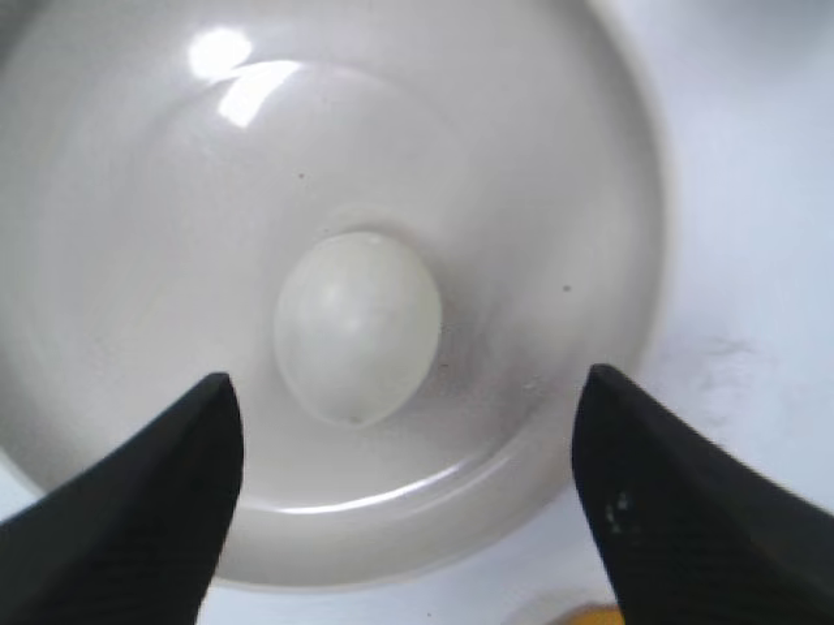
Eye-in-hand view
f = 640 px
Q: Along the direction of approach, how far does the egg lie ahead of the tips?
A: approximately 0.10 m
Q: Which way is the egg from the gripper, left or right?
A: left
